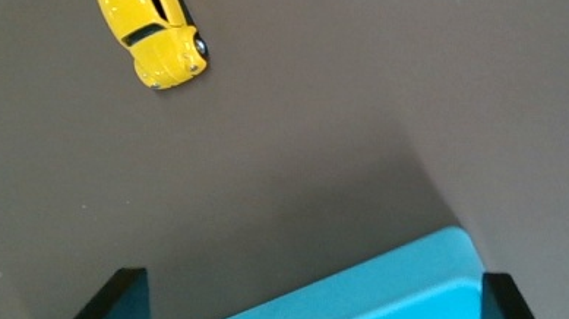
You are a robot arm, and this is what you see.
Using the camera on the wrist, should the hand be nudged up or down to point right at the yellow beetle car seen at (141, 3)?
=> up
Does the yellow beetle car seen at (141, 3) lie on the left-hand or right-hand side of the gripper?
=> left
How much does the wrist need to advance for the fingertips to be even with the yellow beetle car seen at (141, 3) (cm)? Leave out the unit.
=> 20.8
